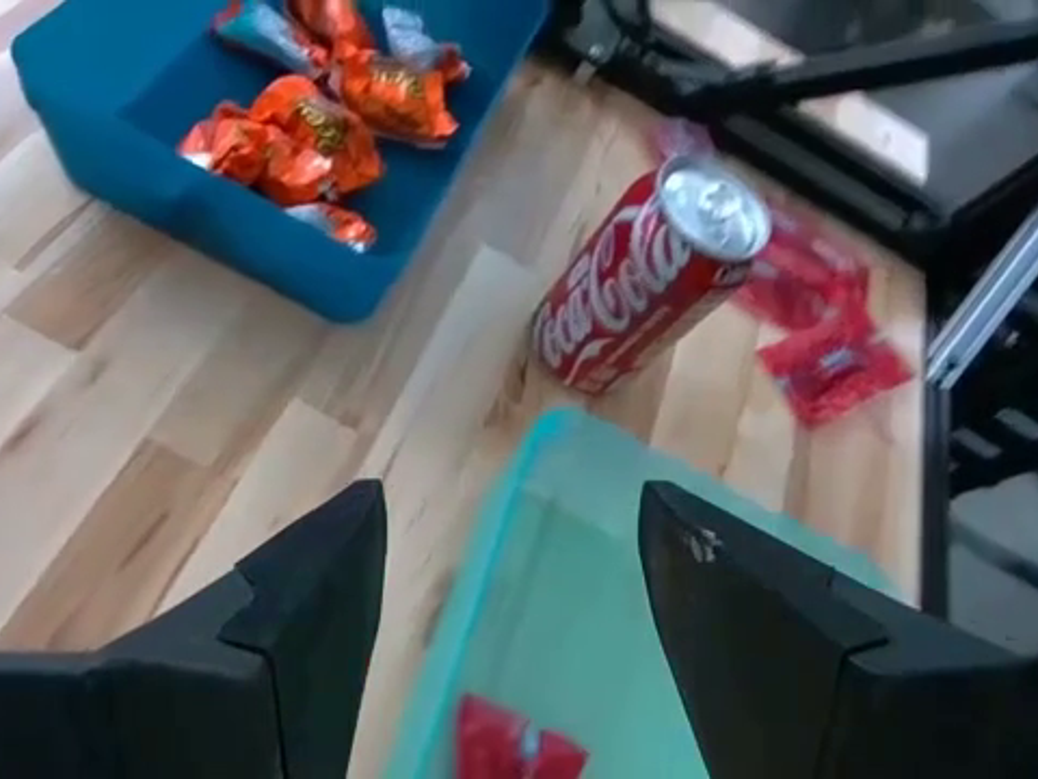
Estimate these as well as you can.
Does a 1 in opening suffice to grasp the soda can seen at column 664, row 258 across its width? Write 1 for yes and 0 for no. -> 0
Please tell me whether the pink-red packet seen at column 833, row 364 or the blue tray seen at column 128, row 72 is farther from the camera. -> The pink-red packet.
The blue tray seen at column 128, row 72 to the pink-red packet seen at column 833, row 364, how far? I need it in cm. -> 45.0 cm.
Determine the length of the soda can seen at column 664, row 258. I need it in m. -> 0.130 m.
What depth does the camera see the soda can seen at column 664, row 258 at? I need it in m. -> 0.289 m.
